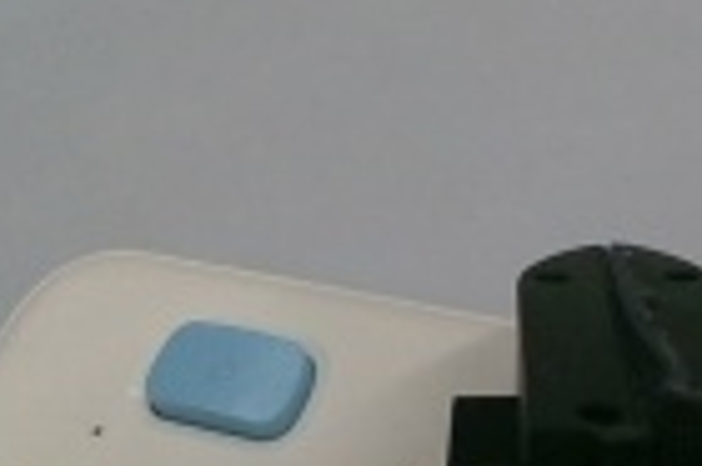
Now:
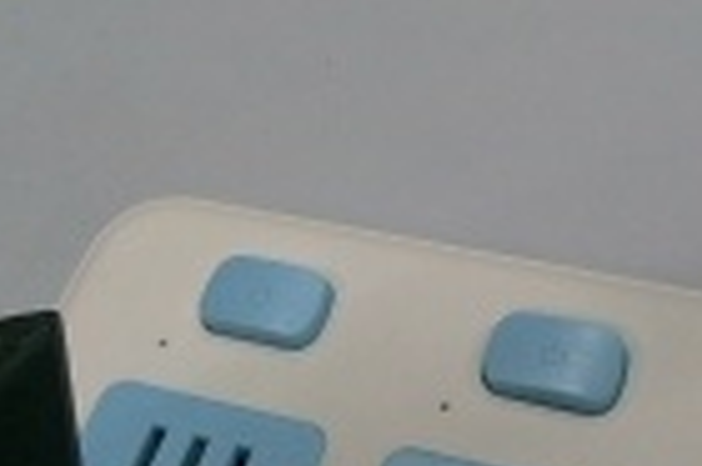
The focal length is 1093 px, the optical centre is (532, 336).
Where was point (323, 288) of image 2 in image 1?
[303, 362]
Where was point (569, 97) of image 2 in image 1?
[595, 142]
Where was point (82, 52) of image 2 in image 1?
[32, 90]
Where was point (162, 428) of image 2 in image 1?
out of view
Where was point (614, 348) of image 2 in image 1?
hidden
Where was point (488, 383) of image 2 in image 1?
out of view
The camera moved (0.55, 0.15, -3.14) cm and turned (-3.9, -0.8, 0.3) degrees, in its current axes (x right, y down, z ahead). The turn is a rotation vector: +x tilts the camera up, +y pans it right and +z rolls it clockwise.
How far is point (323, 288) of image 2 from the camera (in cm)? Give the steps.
In image 1: (303, 362)
Lens distortion: small
Corrected for the turn = (303, 362) rotated by (3.9, 0.8, -0.3) degrees = (319, 289)
Parallax in x = 319 - 323 = -4 px, too small to triangulate
Depth ≈ 15.1 cm
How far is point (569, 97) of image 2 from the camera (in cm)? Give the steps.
In image 1: (595, 142)
Lens distortion: small
Corrected for the turn = (595, 142) rotated by (3.9, 0.8, -0.3) degrees = (610, 64)
Parallax in x = 610 - 569 = 41 px
Pixels from centre = 610 - 532 = 78 px
Depth = (focal length * move right - pixels from centre * move ahead) / parallax = (1093 * 0.55 - 78 * (-3.14)) / 41 = (601.15 - (-244.92)) / 41 = 846.07 / 41 = 20.6 cm
